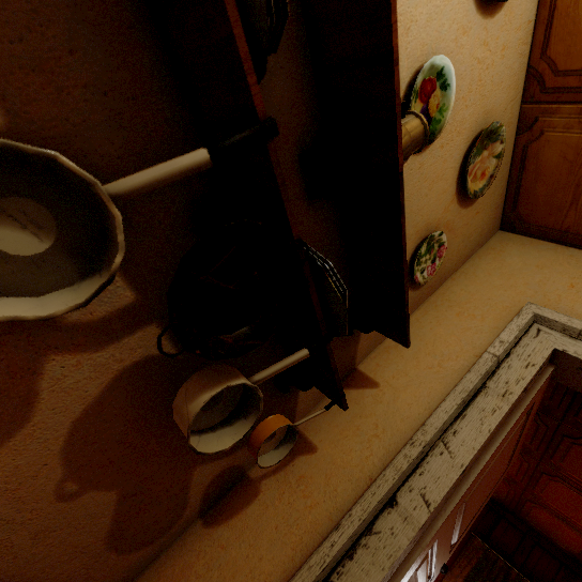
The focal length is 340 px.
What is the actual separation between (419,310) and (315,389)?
814 millimetres

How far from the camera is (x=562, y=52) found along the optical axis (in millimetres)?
1628

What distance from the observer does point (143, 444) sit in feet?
3.63

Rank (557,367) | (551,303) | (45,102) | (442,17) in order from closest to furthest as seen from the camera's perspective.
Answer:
1. (45,102)
2. (442,17)
3. (557,367)
4. (551,303)

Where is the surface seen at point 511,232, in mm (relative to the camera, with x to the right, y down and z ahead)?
(1490, -388, 2288)

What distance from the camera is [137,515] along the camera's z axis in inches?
47.3

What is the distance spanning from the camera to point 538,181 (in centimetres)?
200

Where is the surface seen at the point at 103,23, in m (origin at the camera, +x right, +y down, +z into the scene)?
(-0.36, -0.51, 0.69)

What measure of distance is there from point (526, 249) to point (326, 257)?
1.57 meters

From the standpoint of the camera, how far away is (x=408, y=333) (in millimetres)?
1395

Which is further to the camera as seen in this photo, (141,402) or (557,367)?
(557,367)

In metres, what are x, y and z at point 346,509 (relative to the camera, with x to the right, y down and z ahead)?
(0.22, 0.86, 1.30)

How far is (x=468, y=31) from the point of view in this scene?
1.37 m

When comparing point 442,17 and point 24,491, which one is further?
point 442,17

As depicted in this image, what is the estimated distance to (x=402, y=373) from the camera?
66.8 inches

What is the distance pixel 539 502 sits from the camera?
379 cm

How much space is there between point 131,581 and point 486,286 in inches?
88.1

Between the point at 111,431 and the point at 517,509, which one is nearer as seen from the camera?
the point at 111,431

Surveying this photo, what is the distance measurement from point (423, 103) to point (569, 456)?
349 centimetres

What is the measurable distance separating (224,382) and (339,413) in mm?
915

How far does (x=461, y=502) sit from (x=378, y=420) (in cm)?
46

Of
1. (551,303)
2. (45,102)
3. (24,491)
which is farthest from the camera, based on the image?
(551,303)

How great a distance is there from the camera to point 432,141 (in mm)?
1426
